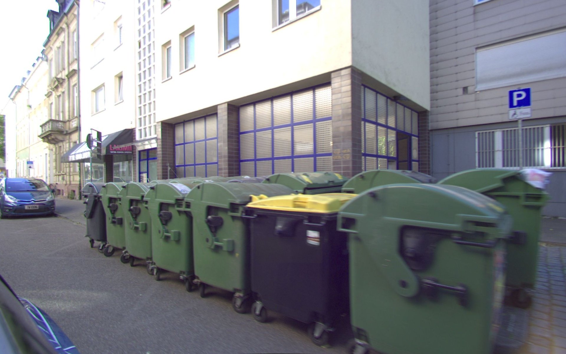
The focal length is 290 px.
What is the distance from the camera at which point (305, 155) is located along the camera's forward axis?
779cm

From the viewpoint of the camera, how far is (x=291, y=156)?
26.7ft

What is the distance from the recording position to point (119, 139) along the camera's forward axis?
1355 centimetres

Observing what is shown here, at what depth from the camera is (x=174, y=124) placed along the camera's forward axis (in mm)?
12401

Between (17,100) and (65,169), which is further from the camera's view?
(17,100)

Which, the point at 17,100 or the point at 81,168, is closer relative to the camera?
the point at 81,168

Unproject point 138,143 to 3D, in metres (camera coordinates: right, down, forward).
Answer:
(-5.65, -1.28, 11.84)

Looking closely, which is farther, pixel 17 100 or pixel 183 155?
pixel 17 100

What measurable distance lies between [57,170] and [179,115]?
61.8 ft

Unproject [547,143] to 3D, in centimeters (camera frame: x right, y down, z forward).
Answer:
(806, -93, 880)

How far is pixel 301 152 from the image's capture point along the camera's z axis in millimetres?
7904

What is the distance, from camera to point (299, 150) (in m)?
7.95

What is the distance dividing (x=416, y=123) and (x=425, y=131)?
480mm

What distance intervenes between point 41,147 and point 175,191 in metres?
32.5

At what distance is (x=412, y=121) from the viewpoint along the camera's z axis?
10238 millimetres

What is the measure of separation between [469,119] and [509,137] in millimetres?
1281

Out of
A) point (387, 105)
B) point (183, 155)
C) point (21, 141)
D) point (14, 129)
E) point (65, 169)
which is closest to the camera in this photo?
point (387, 105)

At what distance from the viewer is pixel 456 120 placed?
10.2 meters

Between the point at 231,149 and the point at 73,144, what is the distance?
56.8ft

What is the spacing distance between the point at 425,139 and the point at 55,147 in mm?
26487

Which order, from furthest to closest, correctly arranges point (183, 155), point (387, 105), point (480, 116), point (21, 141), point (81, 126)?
point (21, 141) > point (81, 126) > point (183, 155) > point (480, 116) > point (387, 105)

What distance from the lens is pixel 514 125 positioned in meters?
9.28

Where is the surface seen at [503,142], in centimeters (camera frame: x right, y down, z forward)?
(730, -104, 953)
